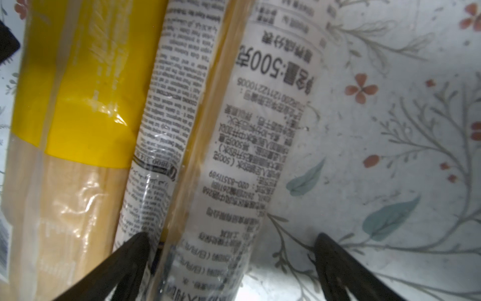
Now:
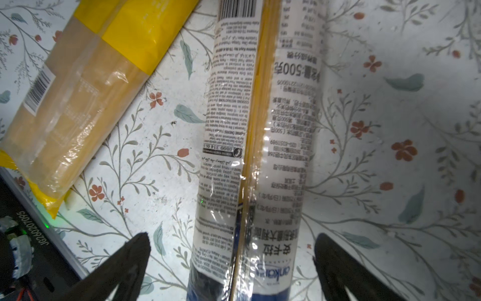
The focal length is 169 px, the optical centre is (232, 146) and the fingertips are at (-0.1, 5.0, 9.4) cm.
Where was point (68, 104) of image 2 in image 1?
[41, 257]
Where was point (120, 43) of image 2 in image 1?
[75, 148]
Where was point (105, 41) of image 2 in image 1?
[54, 155]
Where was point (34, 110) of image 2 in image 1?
[5, 277]
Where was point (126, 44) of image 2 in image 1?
[84, 146]
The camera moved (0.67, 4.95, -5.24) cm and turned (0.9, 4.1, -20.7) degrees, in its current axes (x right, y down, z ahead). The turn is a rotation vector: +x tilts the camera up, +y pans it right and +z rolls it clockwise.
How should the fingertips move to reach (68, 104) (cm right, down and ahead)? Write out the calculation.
Match in image 1: (41, 257)
Lens distortion: small
Without the rotation = (41, 257) rotated by (-0.9, -4.1, 20.7) degrees = (-22, 187)
Parallax in x = -22 − 68 = -90 px
Pixels from centre = -22 − 232 = -254 px
Depth = (focal length × move right − pixels from centre × move ahead) / parallax = (169 × 0.67 − (-254) × (-5.24)) / (-90) = (113.23 − 1330.96) / (-90) = -1217.73 / (-90) = 13.5 cm
Right of the camera ≈ -13.1 cm
Down from the camera ≈ -3.2 cm
Offset = (right, down, depth) − fingertips = (-13.1, -3.2, 13.5) − (-0.1, 5.0, 9.4) = (-13.0, -8.2, 4.1) cm
If I closed now, would that point be between the fingertips? no
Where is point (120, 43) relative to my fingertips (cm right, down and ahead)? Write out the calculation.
Match in image 1: (75, 148)
Lens distortion: small
Without the rotation = (75, 148) rotated by (-0.9, -4.1, 20.7) degrees = (61, 89)
Parallax in x = 61 − 120 = -59 px
Pixels from centre = 61 − 232 = -171 px
Depth = (focal length × move right − pixels from centre × move ahead) / parallax = (169 × 0.67 − (-171) × (-5.24)) / (-59) = (113.23 − 896.04) / (-59) = -782.81 / (-59) = 13.3 cm
Right of the camera ≈ -8.8 cm
Down from the camera ≈ -7.7 cm
Offset = (right, down, depth) − fingertips = (-8.8, -7.7, 13.3) − (-0.1, 5.0, 9.4) = (-8.7, -12.7, 3.9) cm
If I closed now, would that point be between the fingertips? no
